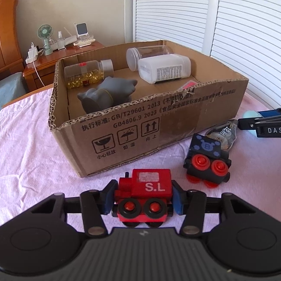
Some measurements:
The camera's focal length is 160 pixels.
**How far is the wooden nightstand at [58, 56] from me, looking through this camera?**
~70.6 centimetres

**Find the depth of the cardboard box at [145, 121].**
~15.2 centimetres

**Tell me the distance from the camera to the black toy wagon at [206, 161].**
~15.2 centimetres

**The white bottle at [164, 68] is how far from the camera?**
~25.6 centimetres

**Checking: how far is the spot at [56, 78] from my camera right now?**
~19.9 centimetres

**Which is at less depth: the red toy train at [144, 198] or the spot at [99, 104]?**
the red toy train at [144, 198]

